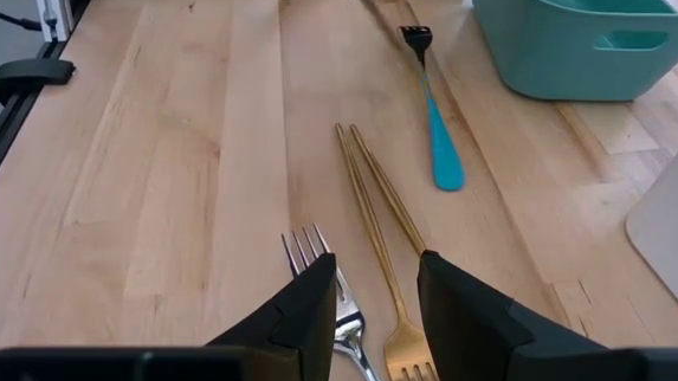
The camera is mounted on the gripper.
Could you estimate how far the silver fork near (348, 325) is from the camera? I need it in centimeters.

about 19.3 centimeters

hey which is further back, the spot at (291, 118) or the spot at (315, 325)

the spot at (291, 118)

Is it the case that the spot at (555, 212) is closer to the camera than the blue-handled fork near (436, 121)?

yes

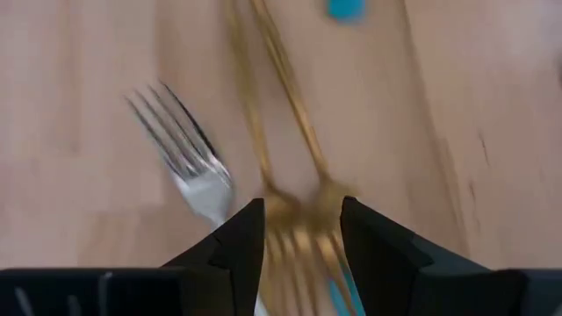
Could you estimate how far the silver fork near (190, 162) is from the camera? I need it in centimeters.

about 14.5 centimeters

Is it the case that the spot at (560, 87) is closer to the camera than the spot at (245, 230)?

no

